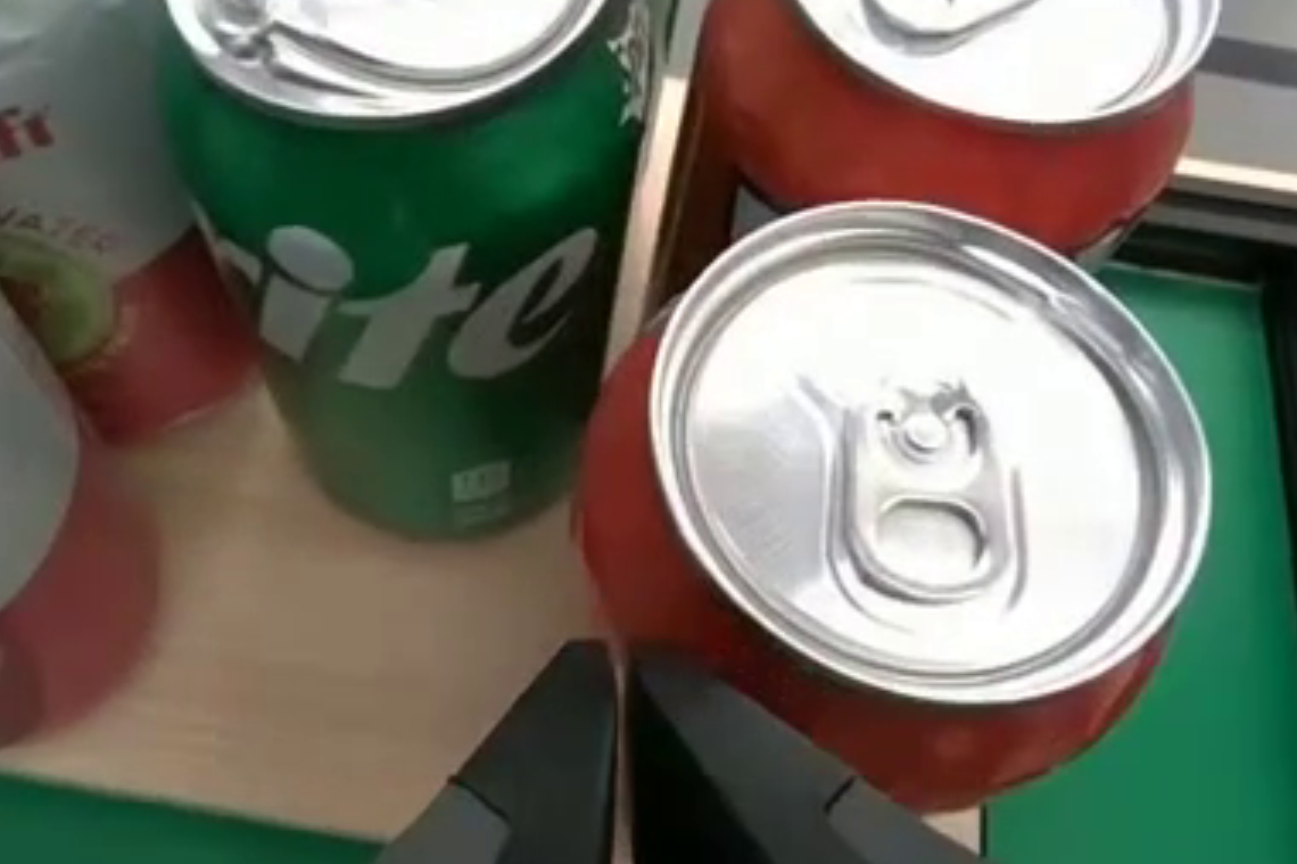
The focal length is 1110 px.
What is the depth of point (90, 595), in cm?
18.1
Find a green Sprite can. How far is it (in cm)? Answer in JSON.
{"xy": [421, 189], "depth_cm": 12.7}
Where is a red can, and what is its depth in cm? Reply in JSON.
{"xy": [923, 510], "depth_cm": 10.8}
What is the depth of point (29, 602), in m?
0.165
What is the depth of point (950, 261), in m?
0.118
